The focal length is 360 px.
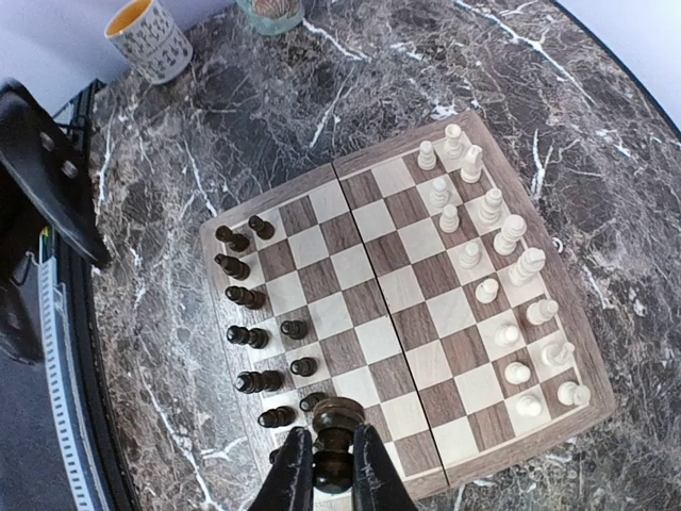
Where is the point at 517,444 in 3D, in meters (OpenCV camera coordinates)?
(0.136, 0.137, 0.218)

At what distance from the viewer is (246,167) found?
0.378 meters

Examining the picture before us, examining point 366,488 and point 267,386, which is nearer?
point 366,488

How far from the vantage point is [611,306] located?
24.6cm

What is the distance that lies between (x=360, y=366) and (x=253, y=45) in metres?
0.435

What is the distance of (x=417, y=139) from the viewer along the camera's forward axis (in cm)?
30.7

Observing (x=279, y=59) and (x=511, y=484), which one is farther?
(x=279, y=59)

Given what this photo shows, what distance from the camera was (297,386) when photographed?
0.897 feet

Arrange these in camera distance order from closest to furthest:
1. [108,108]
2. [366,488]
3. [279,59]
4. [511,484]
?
[366,488] < [511,484] < [279,59] < [108,108]

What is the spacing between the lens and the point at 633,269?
247mm

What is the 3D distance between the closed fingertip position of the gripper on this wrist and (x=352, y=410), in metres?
0.011

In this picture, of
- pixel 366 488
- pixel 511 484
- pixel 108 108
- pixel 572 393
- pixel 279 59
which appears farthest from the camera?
pixel 108 108

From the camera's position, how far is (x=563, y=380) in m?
0.222

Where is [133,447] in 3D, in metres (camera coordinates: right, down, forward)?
(-0.214, 0.207, 0.320)

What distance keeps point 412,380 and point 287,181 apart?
22.2cm

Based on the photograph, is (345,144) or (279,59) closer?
(345,144)

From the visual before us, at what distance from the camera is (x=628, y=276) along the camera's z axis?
0.247m

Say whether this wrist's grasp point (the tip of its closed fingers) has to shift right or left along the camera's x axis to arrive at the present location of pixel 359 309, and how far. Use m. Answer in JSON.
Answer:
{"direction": "right", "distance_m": 0.022}

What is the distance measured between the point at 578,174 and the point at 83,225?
1.223 feet

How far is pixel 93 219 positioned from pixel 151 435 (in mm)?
290

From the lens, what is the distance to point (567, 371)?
0.731ft

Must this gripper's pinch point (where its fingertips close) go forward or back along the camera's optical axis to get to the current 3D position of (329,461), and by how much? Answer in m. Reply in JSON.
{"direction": "back", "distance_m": 0.017}

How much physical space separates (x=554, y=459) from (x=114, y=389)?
1.453 feet

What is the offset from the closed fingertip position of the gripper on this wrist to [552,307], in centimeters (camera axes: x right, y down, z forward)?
(14.3, -1.9, 11.0)

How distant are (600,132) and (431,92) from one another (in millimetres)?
186

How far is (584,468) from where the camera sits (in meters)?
0.214

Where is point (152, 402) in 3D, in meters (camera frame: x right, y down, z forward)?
(-0.185, 0.152, 0.329)
